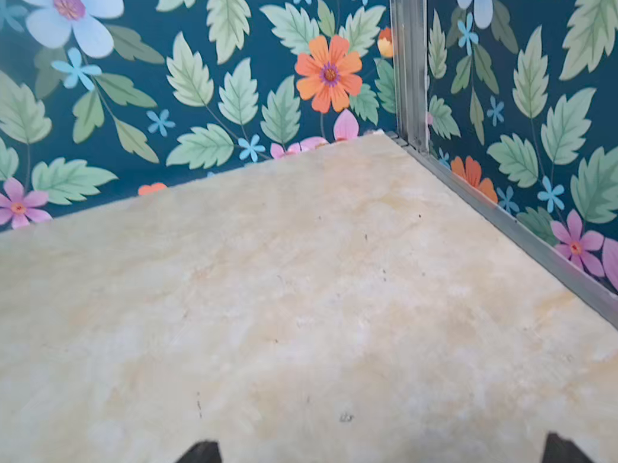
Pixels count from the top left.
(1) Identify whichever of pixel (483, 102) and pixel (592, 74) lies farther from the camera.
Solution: Pixel (483, 102).
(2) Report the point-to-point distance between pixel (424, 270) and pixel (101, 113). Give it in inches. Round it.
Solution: 15 inches.
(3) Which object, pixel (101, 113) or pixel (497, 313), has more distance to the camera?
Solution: Pixel (101, 113).
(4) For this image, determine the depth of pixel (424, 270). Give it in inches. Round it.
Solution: 12 inches.
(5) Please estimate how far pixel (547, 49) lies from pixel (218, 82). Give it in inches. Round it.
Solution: 14 inches.
